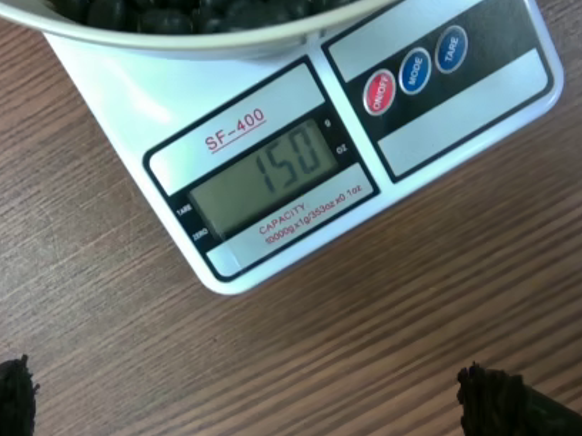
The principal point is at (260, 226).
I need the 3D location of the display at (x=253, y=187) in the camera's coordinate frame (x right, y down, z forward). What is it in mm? [-2, -14, 165]
